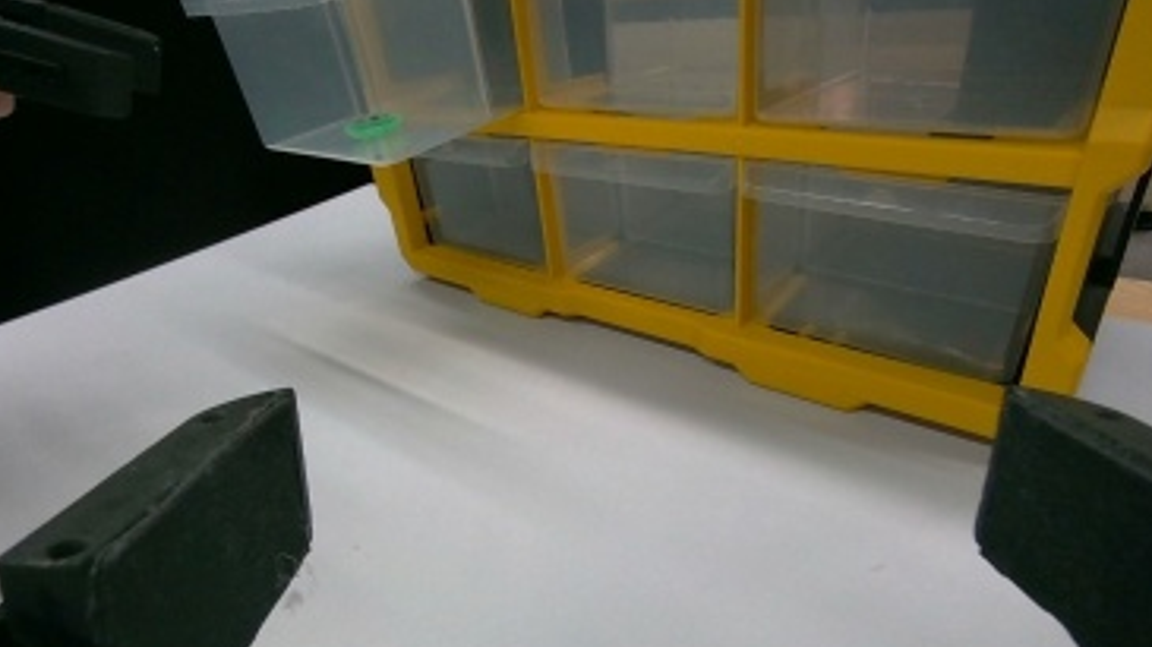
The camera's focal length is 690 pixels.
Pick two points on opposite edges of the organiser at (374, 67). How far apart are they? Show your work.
Real size: about 14.0 cm
Edges: (238, 75), (519, 75)
Size in the image = 519 - 238 = 281 px
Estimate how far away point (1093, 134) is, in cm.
20.5
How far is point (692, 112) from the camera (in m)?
0.300
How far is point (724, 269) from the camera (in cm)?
33.1
